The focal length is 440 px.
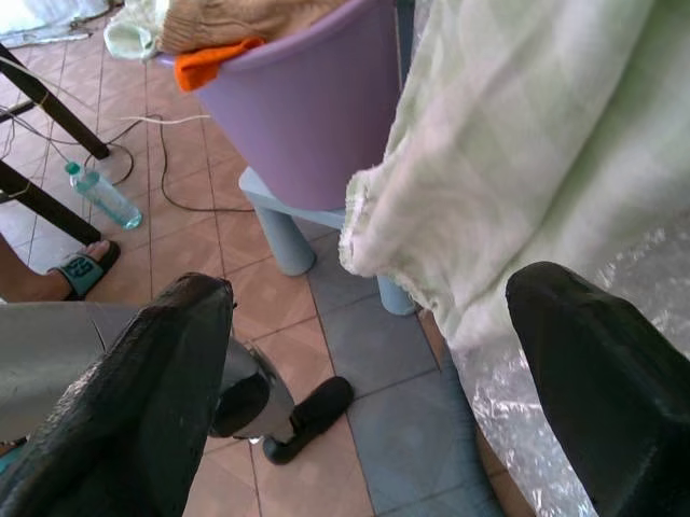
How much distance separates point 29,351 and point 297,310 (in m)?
0.662

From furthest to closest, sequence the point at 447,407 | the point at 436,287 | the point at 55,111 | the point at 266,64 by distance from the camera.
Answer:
the point at 55,111, the point at 447,407, the point at 266,64, the point at 436,287

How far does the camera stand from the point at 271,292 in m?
0.983

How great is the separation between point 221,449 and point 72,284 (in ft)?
1.923

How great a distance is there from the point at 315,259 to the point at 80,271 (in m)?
0.613

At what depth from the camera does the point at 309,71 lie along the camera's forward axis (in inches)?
17.42

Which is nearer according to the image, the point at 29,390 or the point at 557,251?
the point at 557,251

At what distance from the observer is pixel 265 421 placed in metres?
0.508

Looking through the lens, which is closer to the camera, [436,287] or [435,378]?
[436,287]

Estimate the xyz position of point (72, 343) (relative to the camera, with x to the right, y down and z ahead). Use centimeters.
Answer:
(-20.0, 6.7, 31.9)

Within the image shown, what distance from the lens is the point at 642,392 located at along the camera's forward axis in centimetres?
6.1

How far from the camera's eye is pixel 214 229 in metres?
1.118

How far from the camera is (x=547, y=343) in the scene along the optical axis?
86 mm

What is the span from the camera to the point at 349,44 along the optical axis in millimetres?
446

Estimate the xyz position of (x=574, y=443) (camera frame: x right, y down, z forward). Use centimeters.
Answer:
(4.1, 3.5, 8.0)

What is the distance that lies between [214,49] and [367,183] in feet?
0.987

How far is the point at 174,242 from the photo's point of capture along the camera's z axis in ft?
3.720

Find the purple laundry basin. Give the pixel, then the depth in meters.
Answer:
[313, 119], 0.505 meters
